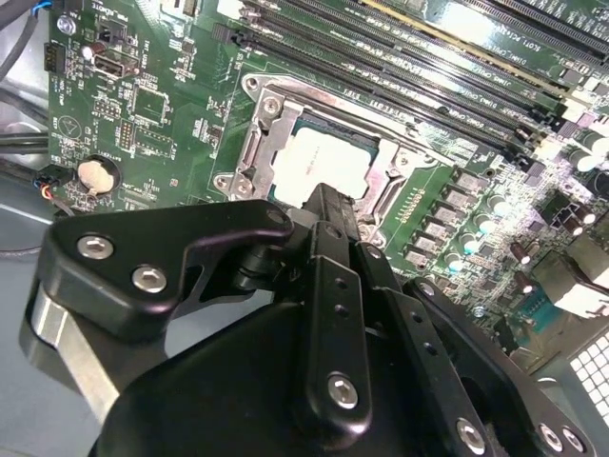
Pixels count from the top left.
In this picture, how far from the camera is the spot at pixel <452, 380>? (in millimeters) 77 mm
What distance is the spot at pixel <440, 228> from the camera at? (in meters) 0.205 m
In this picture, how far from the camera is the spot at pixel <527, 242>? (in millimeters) 212 mm
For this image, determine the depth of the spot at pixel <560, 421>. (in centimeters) 8.4 cm
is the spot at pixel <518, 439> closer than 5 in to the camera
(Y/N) Y
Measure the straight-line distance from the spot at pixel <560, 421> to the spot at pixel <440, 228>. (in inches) 5.1 in
